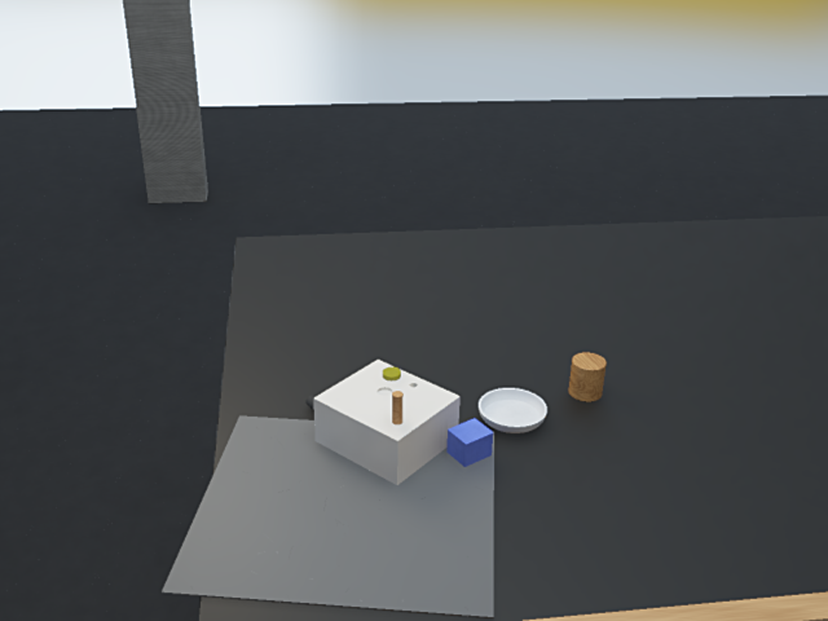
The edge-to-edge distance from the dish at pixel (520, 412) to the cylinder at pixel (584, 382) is 5.4 cm.
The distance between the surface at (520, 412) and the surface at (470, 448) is 13.5 cm.
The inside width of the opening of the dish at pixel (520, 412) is 8.2 cm.
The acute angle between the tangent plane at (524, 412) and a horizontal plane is 0 deg.
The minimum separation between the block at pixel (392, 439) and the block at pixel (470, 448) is 0.6 cm.
